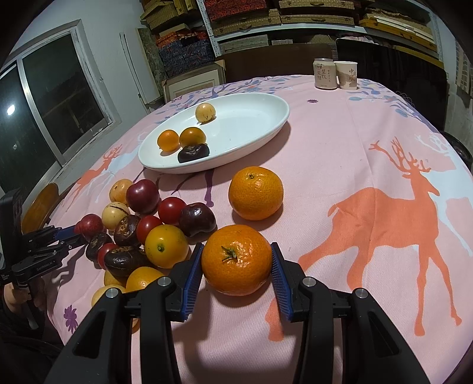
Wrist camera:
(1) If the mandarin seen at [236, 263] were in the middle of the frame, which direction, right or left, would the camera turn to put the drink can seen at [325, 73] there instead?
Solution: Right.
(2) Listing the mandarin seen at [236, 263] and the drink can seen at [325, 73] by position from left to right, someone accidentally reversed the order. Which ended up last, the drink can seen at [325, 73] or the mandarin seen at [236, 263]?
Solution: The mandarin.
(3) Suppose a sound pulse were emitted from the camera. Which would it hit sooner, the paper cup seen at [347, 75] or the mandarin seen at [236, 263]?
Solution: The mandarin.
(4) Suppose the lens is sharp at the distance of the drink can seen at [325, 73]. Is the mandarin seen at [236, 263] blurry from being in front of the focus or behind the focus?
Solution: In front of the focus.
